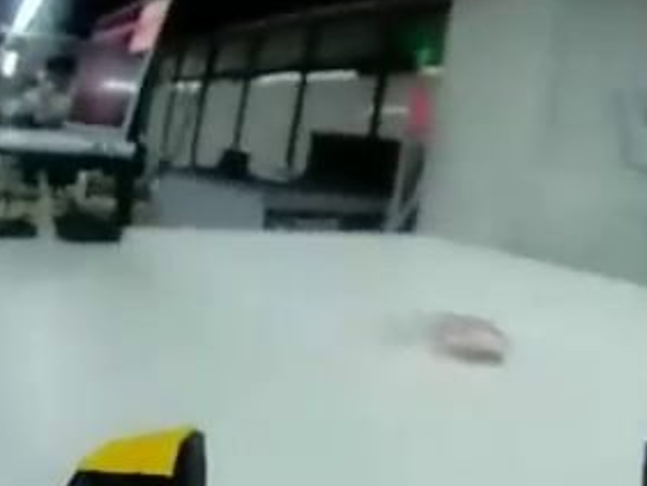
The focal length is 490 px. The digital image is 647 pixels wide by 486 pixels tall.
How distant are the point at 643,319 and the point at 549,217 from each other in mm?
2107

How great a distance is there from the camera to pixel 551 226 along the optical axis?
2520 mm

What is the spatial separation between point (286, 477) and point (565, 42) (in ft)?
9.73

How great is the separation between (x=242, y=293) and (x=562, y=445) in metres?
0.35

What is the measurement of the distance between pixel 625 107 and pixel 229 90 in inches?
155.57

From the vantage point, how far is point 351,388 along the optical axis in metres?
0.32

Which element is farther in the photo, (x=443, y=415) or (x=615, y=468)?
(x=443, y=415)

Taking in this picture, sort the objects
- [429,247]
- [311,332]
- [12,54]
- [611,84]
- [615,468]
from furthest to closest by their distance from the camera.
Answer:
[12,54] → [611,84] → [429,247] → [311,332] → [615,468]

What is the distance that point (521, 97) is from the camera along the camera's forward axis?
2.54 metres

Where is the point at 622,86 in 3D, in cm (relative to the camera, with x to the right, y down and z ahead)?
(164.8, -87.9, 226.0)

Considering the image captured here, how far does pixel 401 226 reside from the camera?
2.91 meters

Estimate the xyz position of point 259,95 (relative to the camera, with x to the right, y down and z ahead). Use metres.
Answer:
(-0.676, -1.461, 4.741)

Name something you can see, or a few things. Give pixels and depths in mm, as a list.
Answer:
- bag (466, 335): 407 mm

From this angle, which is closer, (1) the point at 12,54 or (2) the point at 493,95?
(2) the point at 493,95

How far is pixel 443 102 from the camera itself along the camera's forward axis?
2.86 metres

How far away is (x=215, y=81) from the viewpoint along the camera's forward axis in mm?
5188

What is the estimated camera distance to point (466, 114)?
2.77m

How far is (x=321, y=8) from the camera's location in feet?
13.61
